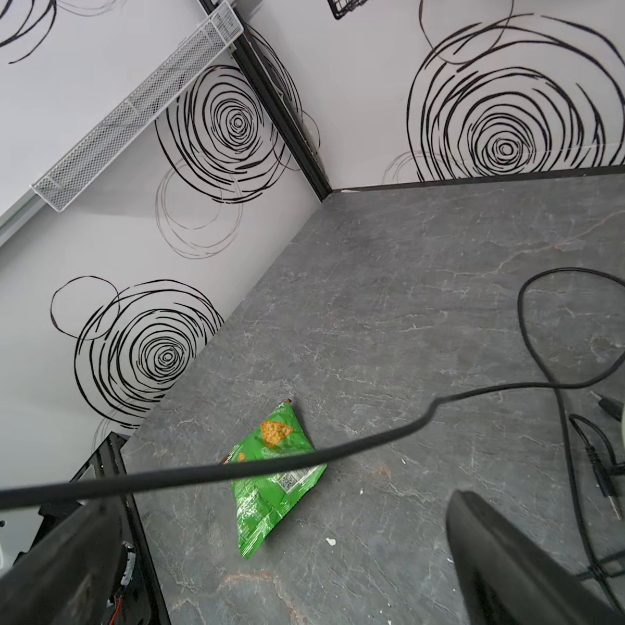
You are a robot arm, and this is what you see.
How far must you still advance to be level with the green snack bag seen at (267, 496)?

Along where the gripper points, the separation between its tips and the green snack bag is 19 cm.

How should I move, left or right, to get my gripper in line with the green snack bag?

To center on the green snack bag, the arm must translate left.

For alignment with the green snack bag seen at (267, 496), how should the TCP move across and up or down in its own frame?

The alignment correction needed for the green snack bag seen at (267, 496) in the gripper frame is 1 cm to the left and 25 cm down.

